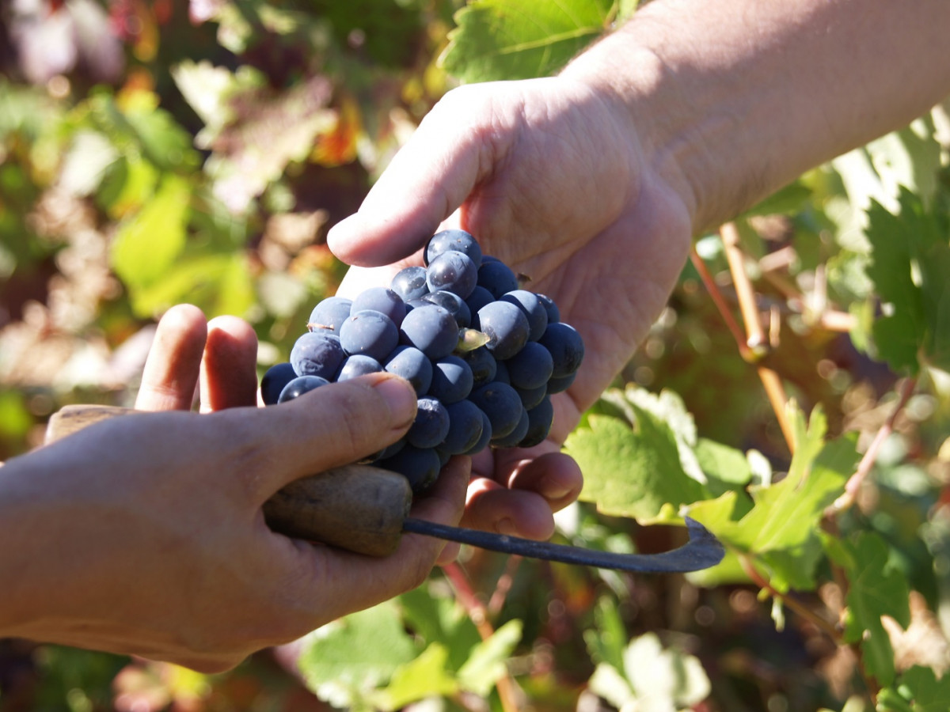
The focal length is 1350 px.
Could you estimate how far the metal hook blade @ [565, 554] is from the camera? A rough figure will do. about 34 centimeters
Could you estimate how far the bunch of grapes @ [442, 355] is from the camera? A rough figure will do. about 36 centimeters
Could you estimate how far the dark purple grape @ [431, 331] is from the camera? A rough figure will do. about 36 centimeters
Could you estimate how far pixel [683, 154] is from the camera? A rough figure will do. about 50 centimeters
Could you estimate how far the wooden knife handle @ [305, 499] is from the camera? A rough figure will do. about 34 centimeters
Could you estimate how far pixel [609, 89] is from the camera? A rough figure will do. about 48 centimeters
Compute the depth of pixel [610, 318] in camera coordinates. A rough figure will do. about 48 centimeters
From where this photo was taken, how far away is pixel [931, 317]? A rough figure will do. about 47 centimeters
